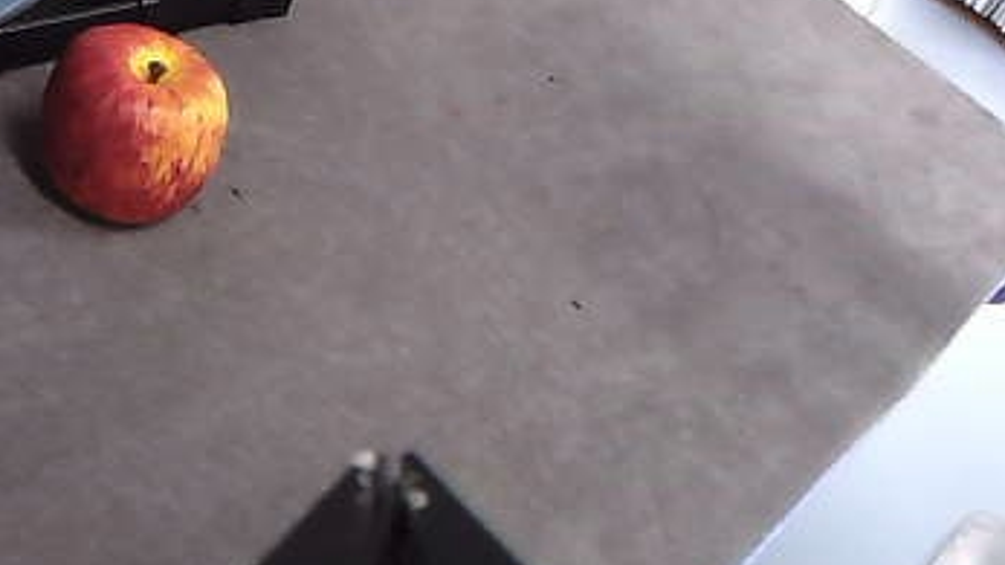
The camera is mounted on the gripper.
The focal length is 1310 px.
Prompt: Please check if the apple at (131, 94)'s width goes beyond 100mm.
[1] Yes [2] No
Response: 2

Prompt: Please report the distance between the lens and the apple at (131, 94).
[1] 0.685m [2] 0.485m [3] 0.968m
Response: 2

